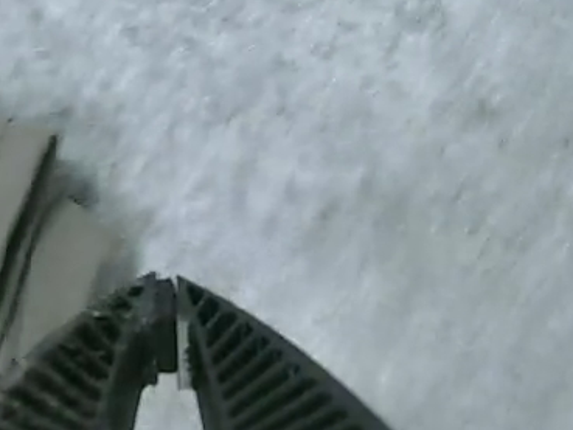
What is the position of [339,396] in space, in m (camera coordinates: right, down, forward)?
(0.007, 0.025, 0.100)

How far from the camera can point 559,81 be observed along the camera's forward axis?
217 millimetres

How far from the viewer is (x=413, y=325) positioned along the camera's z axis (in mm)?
221

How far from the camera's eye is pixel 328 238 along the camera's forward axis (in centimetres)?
21.1

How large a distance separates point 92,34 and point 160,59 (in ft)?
0.064

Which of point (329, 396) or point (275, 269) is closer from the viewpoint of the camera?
point (329, 396)

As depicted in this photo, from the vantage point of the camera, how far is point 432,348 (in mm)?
223

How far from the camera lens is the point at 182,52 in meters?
0.194

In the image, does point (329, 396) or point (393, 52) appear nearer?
point (329, 396)

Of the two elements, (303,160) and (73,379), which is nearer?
(73,379)

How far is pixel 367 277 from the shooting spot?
0.215 m

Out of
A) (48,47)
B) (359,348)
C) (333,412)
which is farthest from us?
(359,348)

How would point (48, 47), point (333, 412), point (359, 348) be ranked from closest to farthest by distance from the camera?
point (333, 412) < point (48, 47) < point (359, 348)

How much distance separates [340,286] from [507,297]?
5.3 centimetres

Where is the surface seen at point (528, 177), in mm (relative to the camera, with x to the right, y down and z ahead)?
(72, -11, 221)

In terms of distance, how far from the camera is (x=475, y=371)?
0.748 feet

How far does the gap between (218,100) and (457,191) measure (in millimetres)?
77

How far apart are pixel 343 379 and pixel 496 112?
0.302 feet

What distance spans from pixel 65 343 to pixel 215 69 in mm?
109

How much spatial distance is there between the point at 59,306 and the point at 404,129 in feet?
0.367

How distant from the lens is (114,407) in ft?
0.325

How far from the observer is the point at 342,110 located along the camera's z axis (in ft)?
0.674

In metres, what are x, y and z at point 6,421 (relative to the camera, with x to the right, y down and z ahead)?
(-0.036, 0.027, 0.090)
